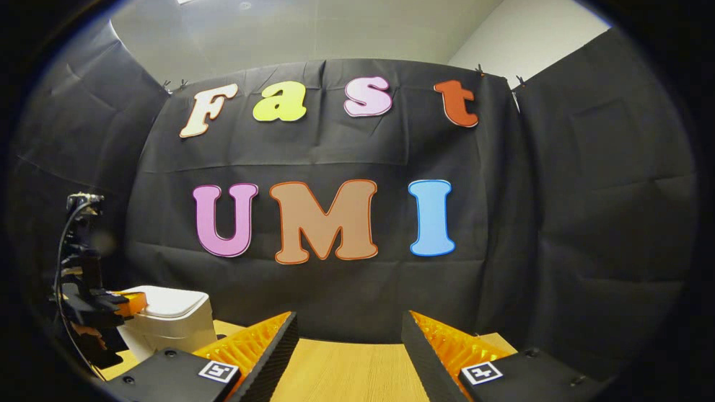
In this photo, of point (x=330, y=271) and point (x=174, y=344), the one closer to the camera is point (x=174, y=344).
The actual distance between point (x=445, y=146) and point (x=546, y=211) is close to 49.4 cm.
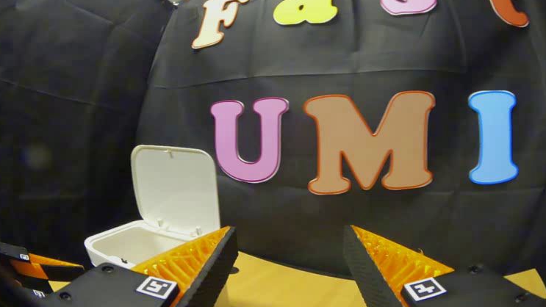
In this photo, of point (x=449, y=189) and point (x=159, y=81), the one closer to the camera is point (x=449, y=189).
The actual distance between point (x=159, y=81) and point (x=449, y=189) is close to 116.5 cm.
